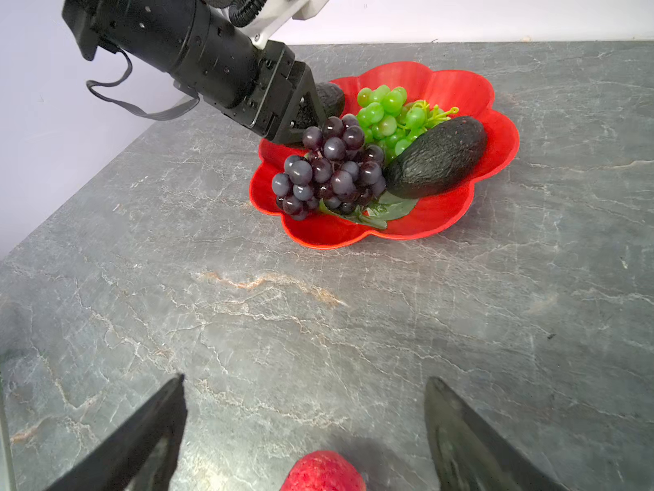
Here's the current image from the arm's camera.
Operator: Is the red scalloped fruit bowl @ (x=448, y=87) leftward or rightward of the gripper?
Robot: I'm going with right.
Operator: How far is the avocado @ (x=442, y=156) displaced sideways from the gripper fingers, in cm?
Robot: Something like 12.0 centimeters right.
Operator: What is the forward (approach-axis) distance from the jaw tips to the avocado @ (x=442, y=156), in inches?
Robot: 6.8 inches.
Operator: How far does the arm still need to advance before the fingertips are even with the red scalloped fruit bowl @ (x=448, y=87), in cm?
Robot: 26.4 centimeters forward.
